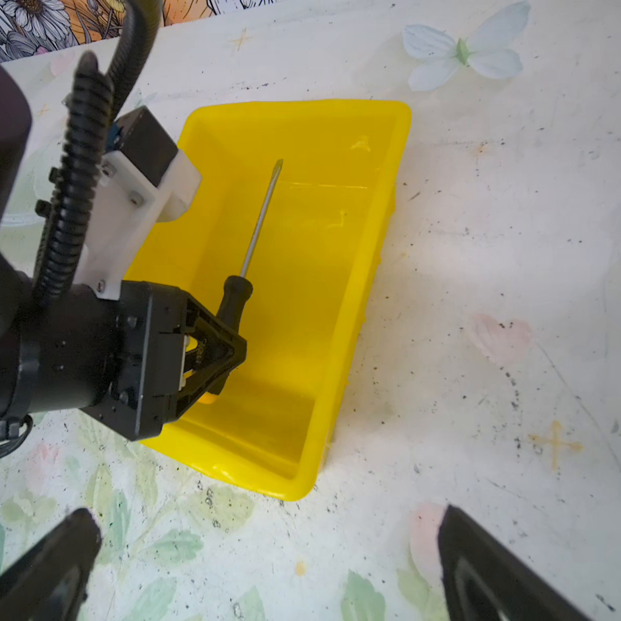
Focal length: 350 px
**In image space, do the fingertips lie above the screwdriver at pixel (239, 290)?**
No.

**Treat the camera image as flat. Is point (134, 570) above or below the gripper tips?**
In the camera image, point (134, 570) is below the gripper tips.

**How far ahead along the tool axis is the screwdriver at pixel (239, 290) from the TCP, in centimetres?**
Approximately 17.6 cm.

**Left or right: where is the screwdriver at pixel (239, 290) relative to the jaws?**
Hmm, left.

